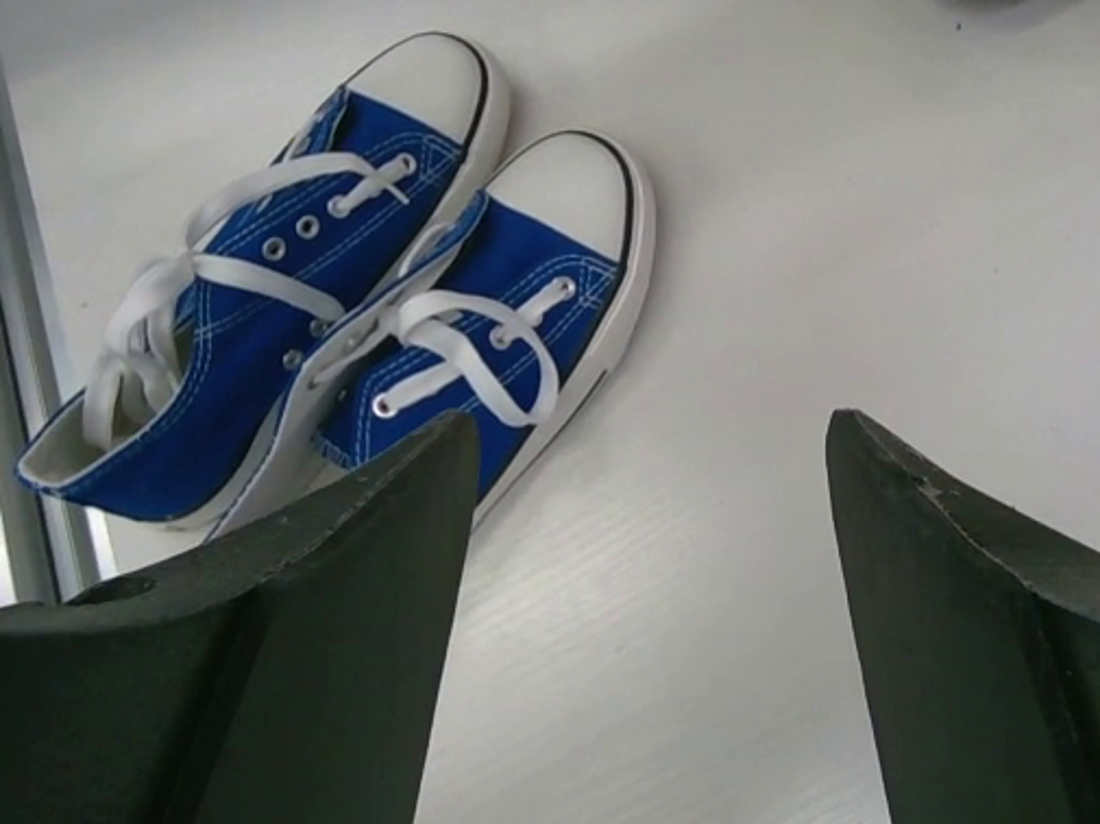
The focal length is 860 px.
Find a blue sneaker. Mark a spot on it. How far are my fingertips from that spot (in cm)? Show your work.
Where the fingertips would meet: pixel (651, 435), depth ≈ 14.9 cm
Blue sneaker: pixel (166, 437), depth ≈ 30.8 cm
Forward = object depth - fingertip depth = 30.8 - 14.9 = 15.9 cm
Right of the fingertips ≈ -18.1 cm
Down from the fingertips ≈ 2.3 cm
Total distance = √(forward² + right² + down²) = √(15.9² + (-18.1)² + 2.3²) = 24.2 cm
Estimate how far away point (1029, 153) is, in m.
0.391
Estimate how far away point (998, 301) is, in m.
0.367
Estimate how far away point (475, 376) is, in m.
0.312
